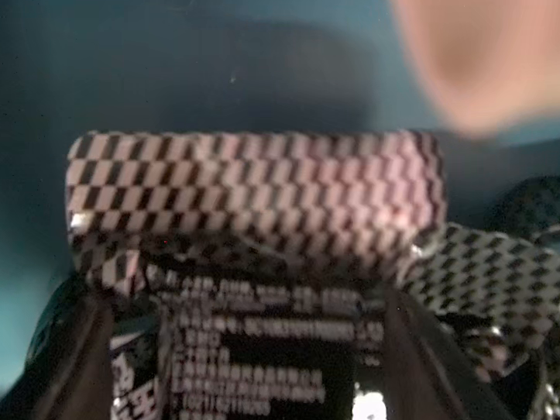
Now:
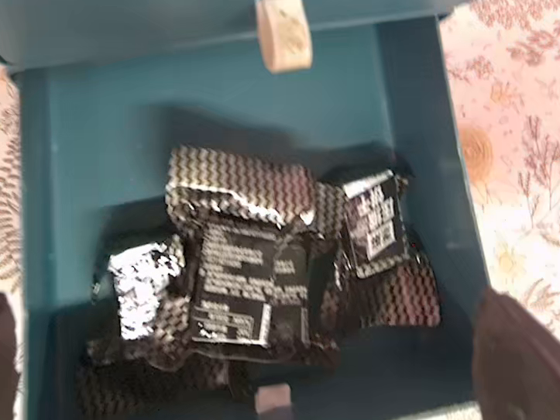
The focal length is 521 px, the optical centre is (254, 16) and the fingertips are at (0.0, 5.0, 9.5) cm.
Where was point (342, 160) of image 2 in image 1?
[542, 165]
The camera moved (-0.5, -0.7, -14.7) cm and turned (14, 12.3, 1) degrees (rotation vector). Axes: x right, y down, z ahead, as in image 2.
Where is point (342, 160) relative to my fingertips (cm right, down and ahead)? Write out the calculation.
In image 1: (542, 165)
Lens distortion: small
Without the rotation = (542, 165) rotated by (-14, -12.3, -1) degrees = (434, 290)
Shift in y = 290 - 160 = 130 px
Pixels from centre = 290 - 16 = 274 px
Depth = (focal length * move down - pixels from centre * move ahead) / shift = (521 * (-0.7) - 274 * (-14.7)) / 130 = (-364.7 - (-4027.8)) / 130 = 3663.1 / 130 = 28.2 cm
Right of the camera: about 4.8 cm
Down from the camera: about 7.3 cm
Offset = (right, down, depth) - fingertips = (4.8, 7.3, 28.2) - (0.0, 5.0, 9.5) = (4.8, 2.3, 18.7) cm
Between the fingers? no
